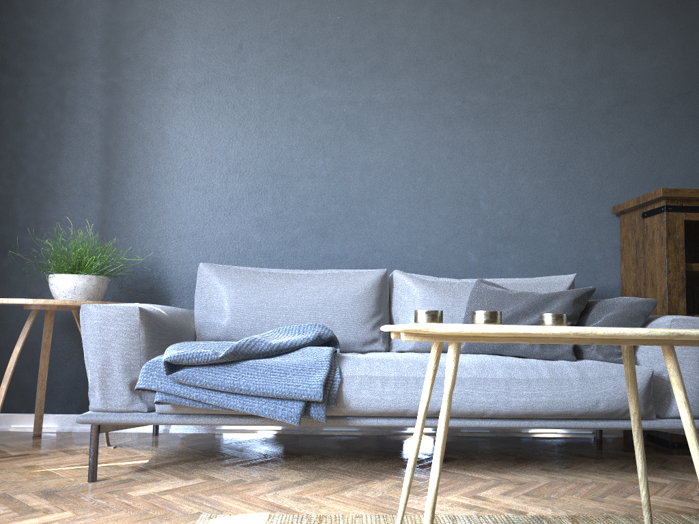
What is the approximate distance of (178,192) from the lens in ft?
9.89

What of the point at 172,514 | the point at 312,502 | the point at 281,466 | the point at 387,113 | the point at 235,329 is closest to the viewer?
the point at 172,514

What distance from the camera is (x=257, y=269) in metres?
2.74

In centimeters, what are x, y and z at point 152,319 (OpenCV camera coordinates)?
(-70, 17, 216)

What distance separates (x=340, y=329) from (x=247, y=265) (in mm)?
673

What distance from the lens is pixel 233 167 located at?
3041 millimetres

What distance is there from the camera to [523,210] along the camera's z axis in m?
3.11

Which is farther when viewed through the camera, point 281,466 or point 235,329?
point 235,329

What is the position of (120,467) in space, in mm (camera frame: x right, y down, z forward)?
(-838, 715, 2214)

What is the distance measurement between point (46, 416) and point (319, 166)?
5.87 feet

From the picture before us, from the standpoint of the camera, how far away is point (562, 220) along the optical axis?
312cm

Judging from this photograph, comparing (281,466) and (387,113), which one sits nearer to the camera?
(281,466)

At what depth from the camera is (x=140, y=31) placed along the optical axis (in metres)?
3.07

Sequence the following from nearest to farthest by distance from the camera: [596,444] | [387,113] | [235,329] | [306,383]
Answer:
[306,383], [235,329], [596,444], [387,113]

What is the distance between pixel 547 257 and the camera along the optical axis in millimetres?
3103

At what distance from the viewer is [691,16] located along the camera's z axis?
3260 millimetres

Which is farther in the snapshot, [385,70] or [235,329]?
[385,70]

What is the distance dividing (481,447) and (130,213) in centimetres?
201

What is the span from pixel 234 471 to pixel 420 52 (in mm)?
2242

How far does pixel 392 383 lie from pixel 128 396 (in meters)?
0.89

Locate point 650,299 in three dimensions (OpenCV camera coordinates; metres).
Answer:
(1.16, 0.11, 2.34)

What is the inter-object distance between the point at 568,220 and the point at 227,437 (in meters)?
2.01

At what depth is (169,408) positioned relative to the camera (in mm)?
2012
